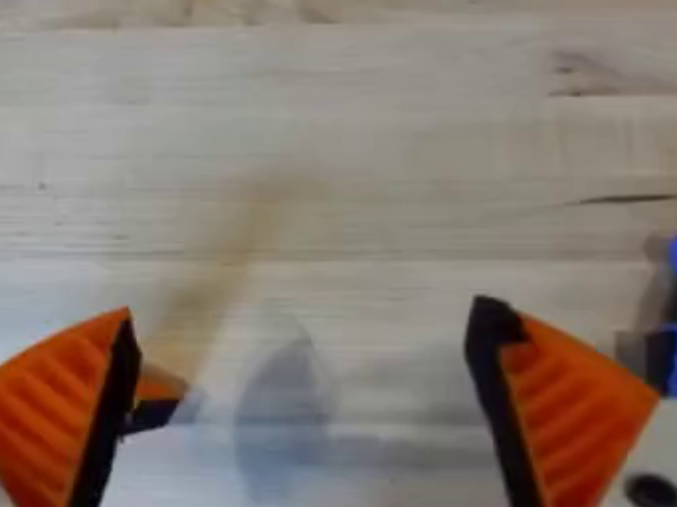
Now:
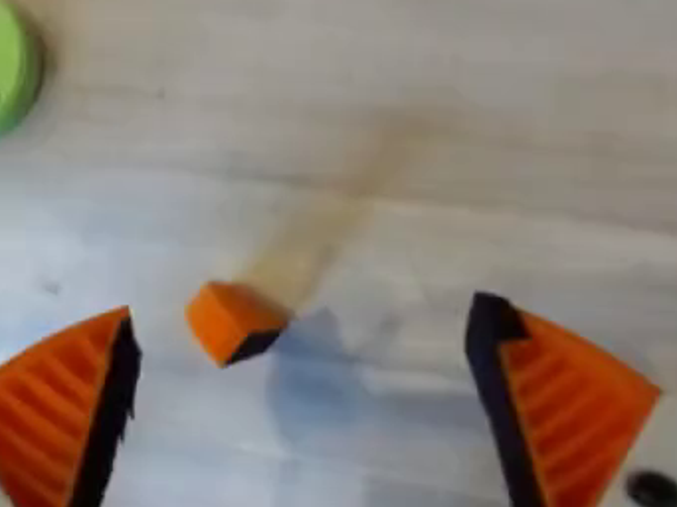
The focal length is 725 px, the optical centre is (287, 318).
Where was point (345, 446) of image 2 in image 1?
[256, 496]
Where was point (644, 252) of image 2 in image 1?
[495, 278]
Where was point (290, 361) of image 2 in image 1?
[192, 429]
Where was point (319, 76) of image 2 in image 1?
[187, 157]
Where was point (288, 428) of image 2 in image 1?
[199, 487]
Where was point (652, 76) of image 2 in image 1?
[477, 126]
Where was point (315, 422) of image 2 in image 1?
[225, 477]
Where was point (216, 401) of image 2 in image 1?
[127, 471]
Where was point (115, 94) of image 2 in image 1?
out of view
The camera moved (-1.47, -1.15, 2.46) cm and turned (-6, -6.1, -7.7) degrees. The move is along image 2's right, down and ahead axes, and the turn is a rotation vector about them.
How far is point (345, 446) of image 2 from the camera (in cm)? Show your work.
Same point in image 1: (256, 496)
Lens distortion: small
Corrected for the turn = (256, 496) rotated by (6, 6.1, 7.7) degrees = (315, 417)
Disparity in x = 315 - 345 = -30 px
Pixels from centre = 315 - 287 = 28 px
Depth = (focal length * move right - pixels from centre * move ahead) / disparity = (725 * (-1.47) - 28 * 2.46) / (-30) = (-1065.75 - 68.88) / (-30) = -1134.63 / (-30) = 37.8 cm
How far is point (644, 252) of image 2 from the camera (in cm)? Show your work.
Same point in image 1: (495, 278)
Lens distortion: small
Corrected for the turn = (495, 278) rotated by (6, 6.1, 7.7) degrees = (593, 233)
Disparity in x = 593 - 644 = -51 px
Pixels from centre = 593 - 287 = 306 px
Depth = (focal length * move right - pixels from centre * move ahead) / disparity = (725 * (-1.47) - 306 * 2.46) / (-51) = (-1065.75 - 752.76) / (-51) = -1818.51 / (-51) = 35.7 cm
